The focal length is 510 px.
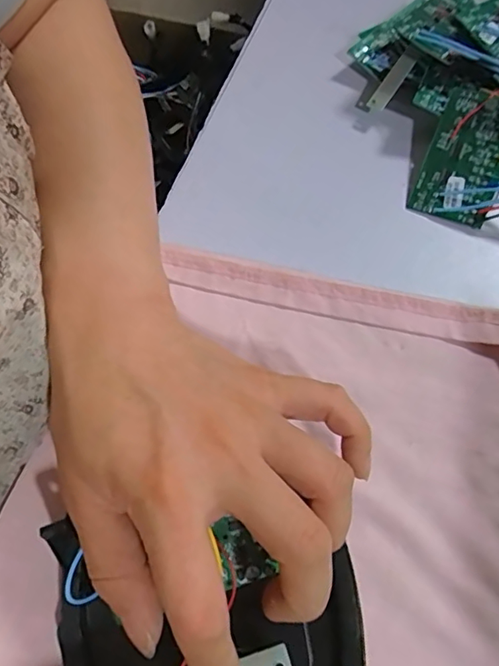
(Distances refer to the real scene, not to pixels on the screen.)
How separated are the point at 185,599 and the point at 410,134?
0.313 m

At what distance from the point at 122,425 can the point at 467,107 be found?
278 mm

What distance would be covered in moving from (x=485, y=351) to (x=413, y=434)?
62 millimetres

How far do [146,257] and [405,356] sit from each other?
145mm

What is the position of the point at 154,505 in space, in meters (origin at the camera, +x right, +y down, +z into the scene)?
(-0.032, 0.059, 0.172)

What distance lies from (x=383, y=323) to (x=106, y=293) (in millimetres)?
151

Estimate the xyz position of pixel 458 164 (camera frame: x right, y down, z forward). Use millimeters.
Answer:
(126, -101, 306)

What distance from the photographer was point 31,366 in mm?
217

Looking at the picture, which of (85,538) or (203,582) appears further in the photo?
(85,538)

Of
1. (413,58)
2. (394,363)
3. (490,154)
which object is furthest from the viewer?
(413,58)

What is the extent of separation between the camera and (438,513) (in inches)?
9.43

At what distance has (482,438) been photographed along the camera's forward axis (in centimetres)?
25.5

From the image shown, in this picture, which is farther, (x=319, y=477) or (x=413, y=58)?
(x=413, y=58)

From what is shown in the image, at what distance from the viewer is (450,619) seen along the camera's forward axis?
0.730ft

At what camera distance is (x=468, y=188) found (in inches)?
12.01

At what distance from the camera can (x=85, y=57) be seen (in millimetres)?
272

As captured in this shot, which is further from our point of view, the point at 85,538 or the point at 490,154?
the point at 490,154

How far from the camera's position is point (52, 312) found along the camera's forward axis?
21.0 centimetres

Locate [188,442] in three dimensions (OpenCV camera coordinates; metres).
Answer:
(-0.022, 0.039, 0.181)

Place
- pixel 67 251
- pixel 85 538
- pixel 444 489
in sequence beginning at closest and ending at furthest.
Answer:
pixel 85 538
pixel 67 251
pixel 444 489

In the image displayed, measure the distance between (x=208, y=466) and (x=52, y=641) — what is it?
125 millimetres

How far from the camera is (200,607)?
0.544 feet

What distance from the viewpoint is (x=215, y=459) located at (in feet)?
0.592
